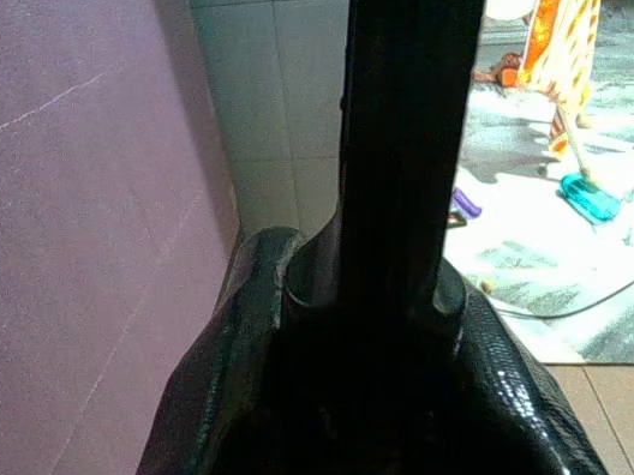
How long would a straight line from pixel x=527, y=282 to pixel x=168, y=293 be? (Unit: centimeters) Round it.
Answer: 100 centimeters
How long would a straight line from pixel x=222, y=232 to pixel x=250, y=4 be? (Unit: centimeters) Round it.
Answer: 31 centimeters
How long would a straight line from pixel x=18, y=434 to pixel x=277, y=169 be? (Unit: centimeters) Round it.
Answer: 60 centimeters
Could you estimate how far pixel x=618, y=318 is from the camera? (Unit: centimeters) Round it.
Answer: 109 centimeters
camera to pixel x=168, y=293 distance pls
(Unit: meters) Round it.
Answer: 0.45 meters
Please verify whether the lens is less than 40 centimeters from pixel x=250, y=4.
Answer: no
